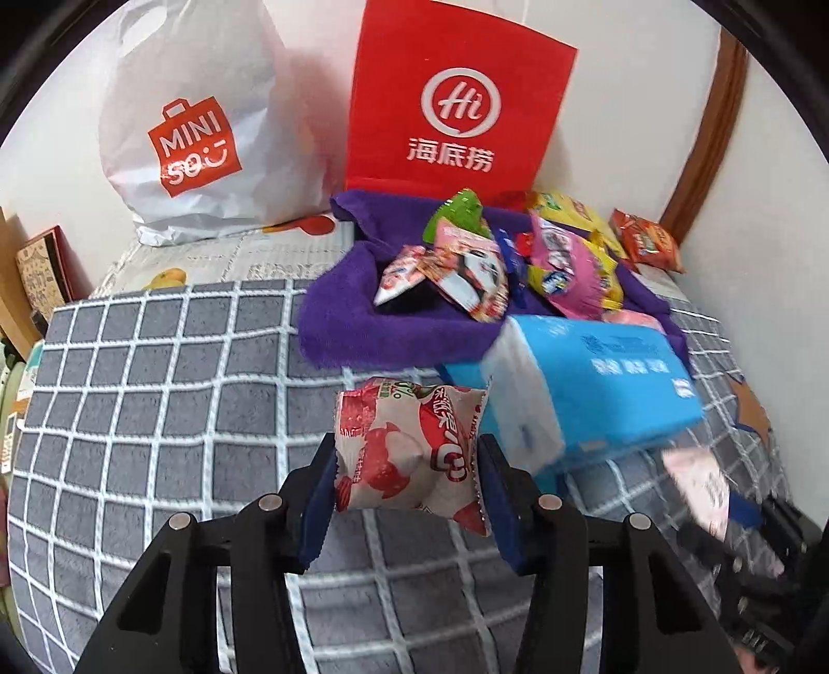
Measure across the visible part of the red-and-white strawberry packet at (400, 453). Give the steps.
Real size ≈ 5.0 cm
Endpoints: (335, 447), (476, 461)
Size in pixels = √((476 − 335)² + (461 − 447)²) = 142 px
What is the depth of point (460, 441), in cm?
10.8
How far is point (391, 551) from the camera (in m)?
0.136
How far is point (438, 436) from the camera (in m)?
0.105
